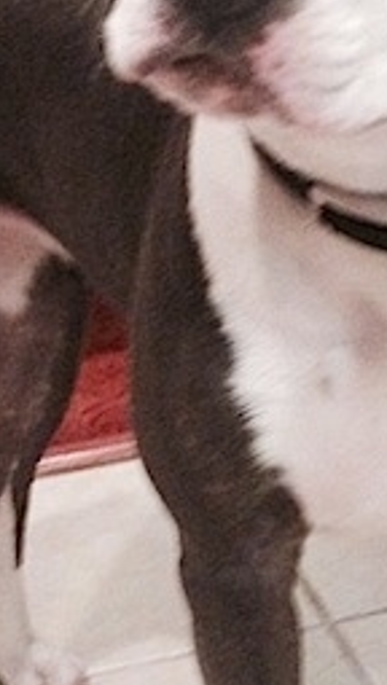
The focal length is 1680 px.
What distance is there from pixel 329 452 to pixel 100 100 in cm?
50

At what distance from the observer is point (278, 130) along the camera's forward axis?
3.75 ft

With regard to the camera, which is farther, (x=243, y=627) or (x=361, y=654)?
(x=361, y=654)

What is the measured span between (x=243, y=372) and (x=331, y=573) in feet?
2.90

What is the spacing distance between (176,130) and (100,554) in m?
0.91

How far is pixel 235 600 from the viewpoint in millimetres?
1266

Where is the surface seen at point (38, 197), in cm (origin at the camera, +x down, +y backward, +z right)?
(-15, -168, -16)

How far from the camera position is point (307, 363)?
1.21 metres

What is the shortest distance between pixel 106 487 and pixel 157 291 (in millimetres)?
1094

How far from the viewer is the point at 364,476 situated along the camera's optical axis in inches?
48.3

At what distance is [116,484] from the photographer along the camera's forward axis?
237 cm

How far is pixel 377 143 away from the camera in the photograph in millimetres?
1154

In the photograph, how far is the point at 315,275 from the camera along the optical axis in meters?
1.21

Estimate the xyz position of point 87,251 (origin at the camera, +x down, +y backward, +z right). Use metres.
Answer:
(-0.09, -1.62, -0.10)

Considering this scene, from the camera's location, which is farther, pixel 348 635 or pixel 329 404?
pixel 348 635

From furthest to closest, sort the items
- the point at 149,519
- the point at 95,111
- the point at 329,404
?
the point at 149,519, the point at 95,111, the point at 329,404

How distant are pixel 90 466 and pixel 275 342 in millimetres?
1247

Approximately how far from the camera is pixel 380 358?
120 centimetres

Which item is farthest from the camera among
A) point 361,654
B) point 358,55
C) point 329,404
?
point 361,654

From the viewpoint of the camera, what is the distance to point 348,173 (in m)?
1.17

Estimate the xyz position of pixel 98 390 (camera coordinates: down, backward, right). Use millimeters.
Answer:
(75, -2660, -150)

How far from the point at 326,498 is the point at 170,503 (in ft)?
0.43

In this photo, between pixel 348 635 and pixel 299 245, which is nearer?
pixel 299 245
